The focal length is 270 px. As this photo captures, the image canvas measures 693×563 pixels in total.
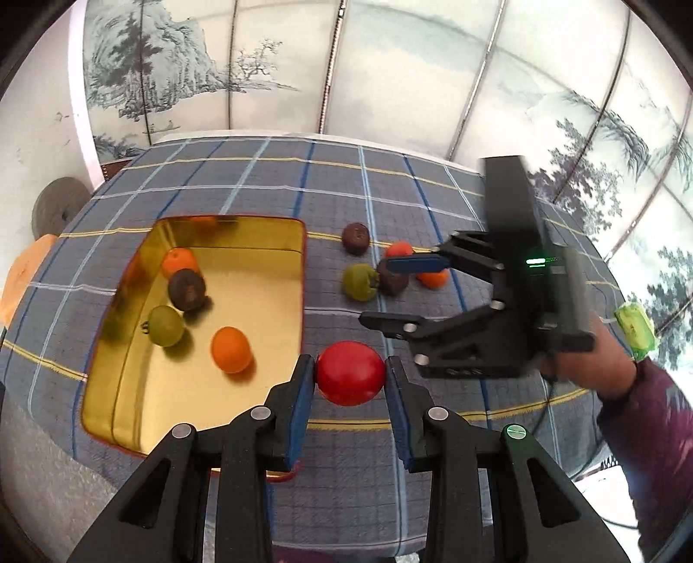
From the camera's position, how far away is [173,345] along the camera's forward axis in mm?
205

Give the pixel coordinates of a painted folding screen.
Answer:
[390,65]

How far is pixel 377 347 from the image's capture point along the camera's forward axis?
24.2cm

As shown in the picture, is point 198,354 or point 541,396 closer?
point 198,354

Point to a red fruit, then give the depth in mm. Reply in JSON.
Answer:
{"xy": [350, 372], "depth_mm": 104}

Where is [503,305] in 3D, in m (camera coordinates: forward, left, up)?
(0.150, -0.100, -0.008)

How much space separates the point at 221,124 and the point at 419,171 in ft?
3.23

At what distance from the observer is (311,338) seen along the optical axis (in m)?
0.24

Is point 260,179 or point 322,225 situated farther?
point 260,179

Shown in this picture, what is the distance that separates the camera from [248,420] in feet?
0.22

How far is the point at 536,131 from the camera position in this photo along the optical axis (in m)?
0.66

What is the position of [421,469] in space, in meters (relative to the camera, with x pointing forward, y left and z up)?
(0.062, -0.021, -0.050)

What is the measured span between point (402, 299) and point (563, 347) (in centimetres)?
18.5

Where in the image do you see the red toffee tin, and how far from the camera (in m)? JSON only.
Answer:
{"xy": [277, 234], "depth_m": 0.273}

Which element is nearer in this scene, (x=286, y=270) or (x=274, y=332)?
(x=274, y=332)

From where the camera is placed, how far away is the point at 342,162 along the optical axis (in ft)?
1.53

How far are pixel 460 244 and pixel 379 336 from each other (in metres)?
0.11

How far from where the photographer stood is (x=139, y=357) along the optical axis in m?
0.19

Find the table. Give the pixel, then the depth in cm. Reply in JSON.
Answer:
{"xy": [390, 190], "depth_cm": 42.5}

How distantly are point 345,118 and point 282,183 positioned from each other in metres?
0.60

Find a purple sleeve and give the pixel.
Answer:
(650,415)

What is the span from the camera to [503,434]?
60 millimetres
